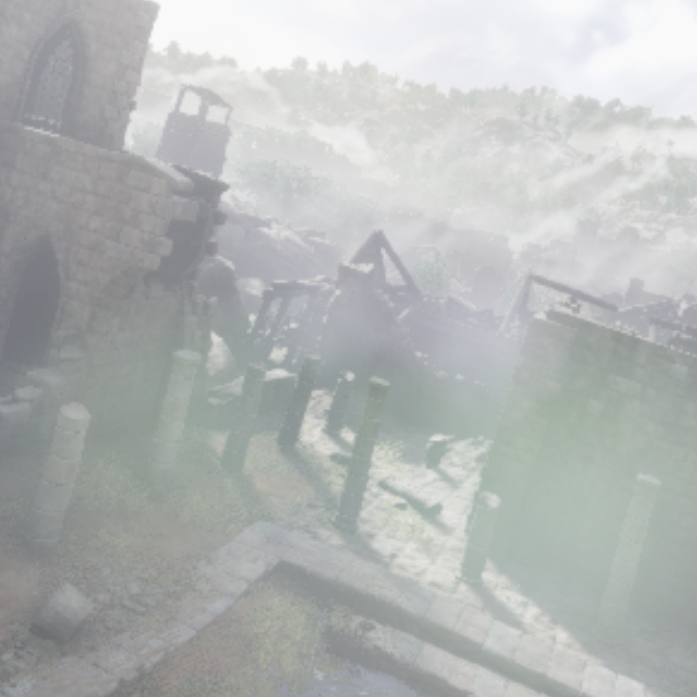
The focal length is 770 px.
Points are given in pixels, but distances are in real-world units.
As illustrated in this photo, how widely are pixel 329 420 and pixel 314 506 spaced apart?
7.19 meters

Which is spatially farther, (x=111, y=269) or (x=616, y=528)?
(x=616, y=528)

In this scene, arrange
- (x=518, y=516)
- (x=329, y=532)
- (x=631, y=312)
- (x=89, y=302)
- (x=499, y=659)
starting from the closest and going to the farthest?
1. (x=499, y=659)
2. (x=89, y=302)
3. (x=329, y=532)
4. (x=518, y=516)
5. (x=631, y=312)

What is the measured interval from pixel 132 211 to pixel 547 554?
46.6 ft

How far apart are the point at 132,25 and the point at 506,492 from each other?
1742cm

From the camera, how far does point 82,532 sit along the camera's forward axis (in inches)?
649

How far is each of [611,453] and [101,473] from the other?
41.9 ft

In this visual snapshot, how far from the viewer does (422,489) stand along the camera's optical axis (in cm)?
2511

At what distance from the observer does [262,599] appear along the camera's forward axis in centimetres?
1669

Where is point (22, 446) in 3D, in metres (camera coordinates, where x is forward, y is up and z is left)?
(17.86, -1.95, 6.81)

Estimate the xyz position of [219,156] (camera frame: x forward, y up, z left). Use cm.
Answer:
(6168, 1558, 1006)

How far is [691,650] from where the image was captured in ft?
62.2

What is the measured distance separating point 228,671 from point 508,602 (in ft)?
24.9

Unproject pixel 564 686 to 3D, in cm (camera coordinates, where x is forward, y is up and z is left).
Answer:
(1568, -655, -435)

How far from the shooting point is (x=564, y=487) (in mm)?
21278

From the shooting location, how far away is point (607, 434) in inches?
814

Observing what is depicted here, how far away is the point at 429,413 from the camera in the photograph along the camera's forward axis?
3268cm

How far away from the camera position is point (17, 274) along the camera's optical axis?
65.0ft

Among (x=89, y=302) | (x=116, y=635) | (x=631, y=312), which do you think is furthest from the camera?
(x=631, y=312)

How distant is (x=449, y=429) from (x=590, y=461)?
1180 centimetres

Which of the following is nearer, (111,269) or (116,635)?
(116,635)

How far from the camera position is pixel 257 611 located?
1625 cm

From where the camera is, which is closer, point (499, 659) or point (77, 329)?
point (499, 659)
